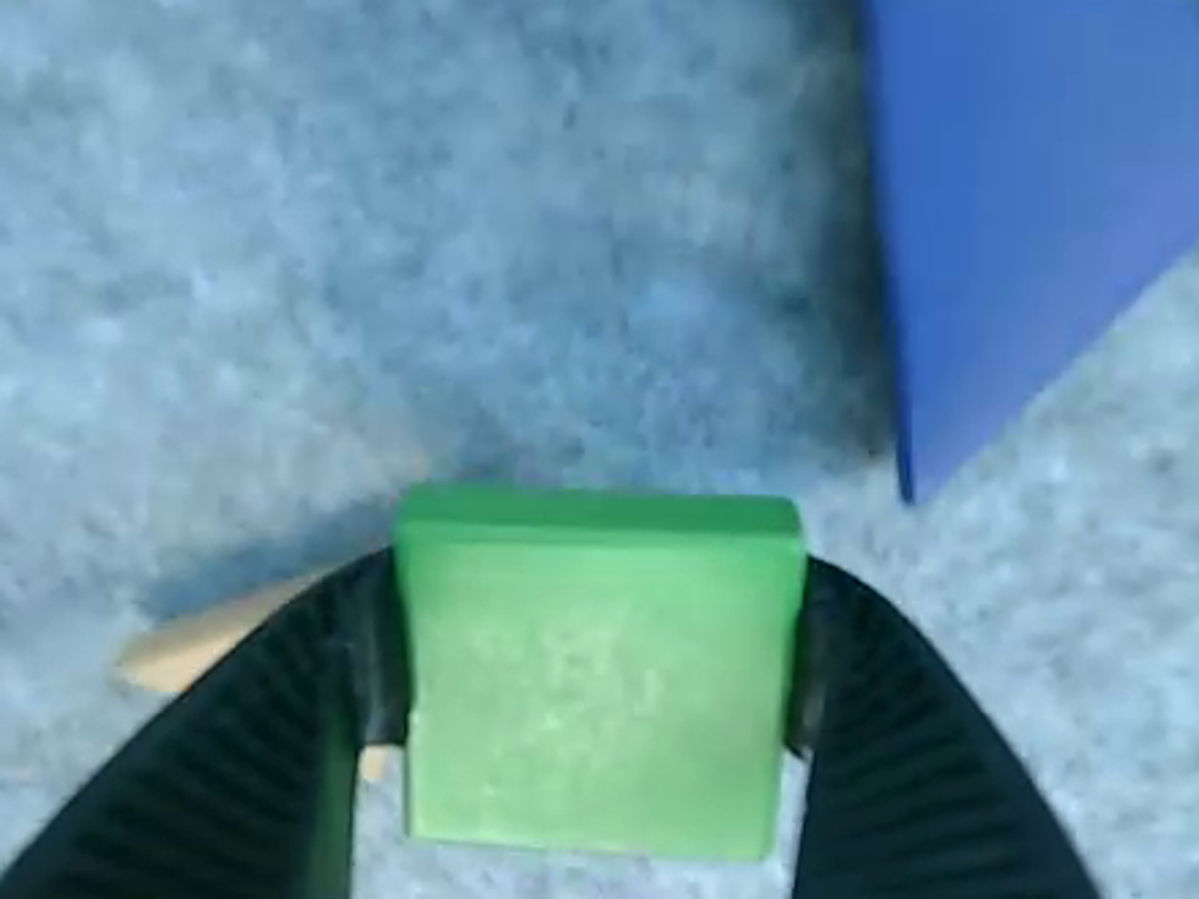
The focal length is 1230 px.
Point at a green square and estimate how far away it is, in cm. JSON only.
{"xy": [599, 638], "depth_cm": 11.2}
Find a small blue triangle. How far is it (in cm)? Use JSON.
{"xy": [1066, 124], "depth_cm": 10.3}
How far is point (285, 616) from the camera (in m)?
0.11
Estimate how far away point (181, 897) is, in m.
0.08
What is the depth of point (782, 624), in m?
0.11
